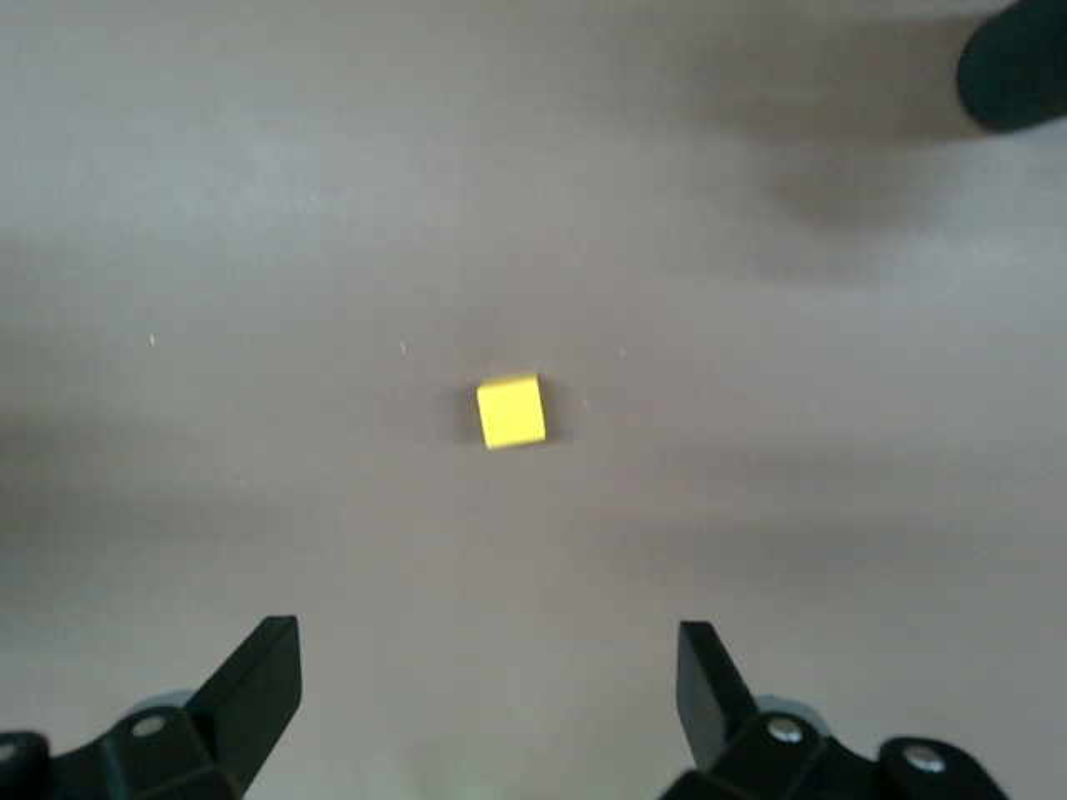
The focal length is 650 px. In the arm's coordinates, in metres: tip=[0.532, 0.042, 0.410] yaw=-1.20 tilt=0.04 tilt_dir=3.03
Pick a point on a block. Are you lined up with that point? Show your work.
Block: at (509, 412)
Spot straight below the gripper: (527, 409)
Error right in the image ≈ -0.015 m
Error up in the image ≈ -0.002 m
Image right, in the arm's axes = (cos(yaw), sin(yaw)) = (cos(-1.20), sin(-1.20)) = (0.362, -0.932)
Image up, in the arm's axes = (-sin(yaw), cos(yaw)) = (0.932, 0.362)
Move = error right × image right + error up × image up = -0.015 × (0.362, -0.932) + (-0.002) × (0.932, 0.362) = (-0.007, 0.013) m
New position = tip + move = (0.532, 0.042) + (-0.007, 0.013) = (0.525, 0.055) m
Length of the move = √((-0.007)² + 0.013²) = 0.015 m
Lined up (within 0.02 m)? 0.015 < 0.02, so yes
